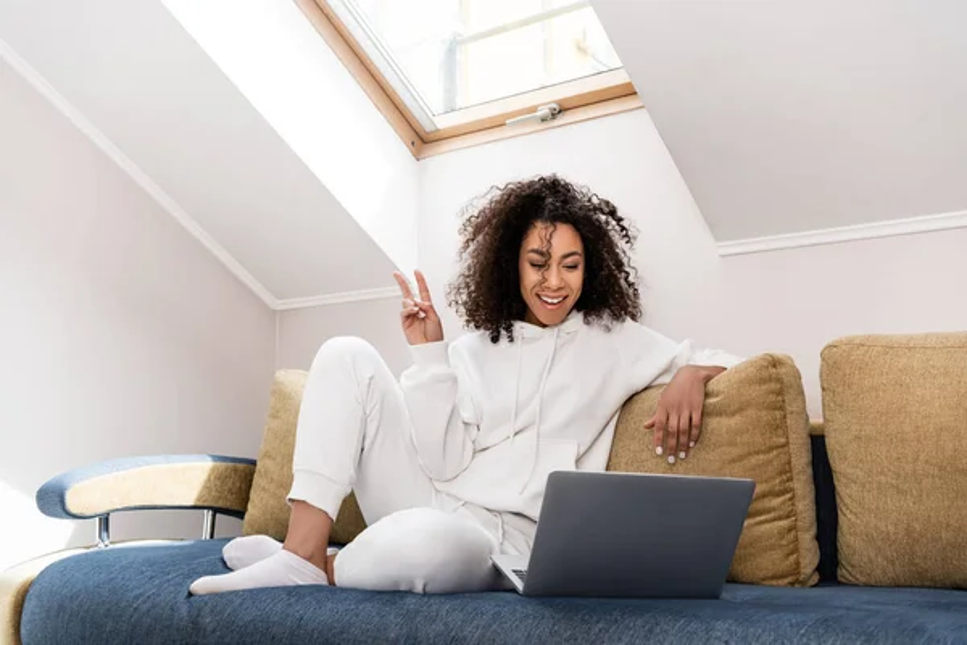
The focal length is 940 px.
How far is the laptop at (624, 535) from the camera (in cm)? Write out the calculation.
Opposite edges: (494, 555), (732, 558)
Actual size ~ 28.1 cm
Size in pixels = sqrt((732 - 494)**2 + (558 - 555)**2) = 238 px
Depth = focal length * actual size / size in pixels = 940 * 28.1 / 238 = 111.0 cm
